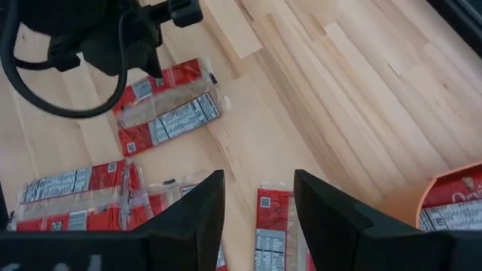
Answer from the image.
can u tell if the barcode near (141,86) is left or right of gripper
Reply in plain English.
I'd say left.

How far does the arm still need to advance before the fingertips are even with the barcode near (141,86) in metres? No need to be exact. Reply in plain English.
Still 0.30 m.

